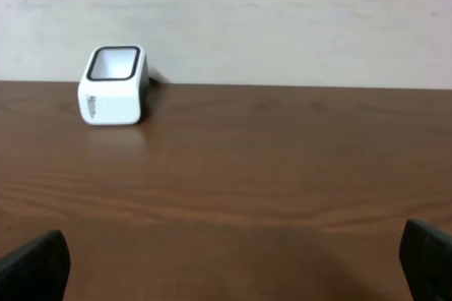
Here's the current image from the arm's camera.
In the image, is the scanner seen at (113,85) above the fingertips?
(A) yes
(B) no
A
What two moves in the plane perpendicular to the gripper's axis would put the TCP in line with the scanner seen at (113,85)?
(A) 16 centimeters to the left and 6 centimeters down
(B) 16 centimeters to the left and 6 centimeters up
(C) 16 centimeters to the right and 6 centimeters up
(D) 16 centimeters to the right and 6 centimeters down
A
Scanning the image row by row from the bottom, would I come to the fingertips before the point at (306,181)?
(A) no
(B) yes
B
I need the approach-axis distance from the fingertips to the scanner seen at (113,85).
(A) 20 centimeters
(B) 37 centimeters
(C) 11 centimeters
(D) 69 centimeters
B
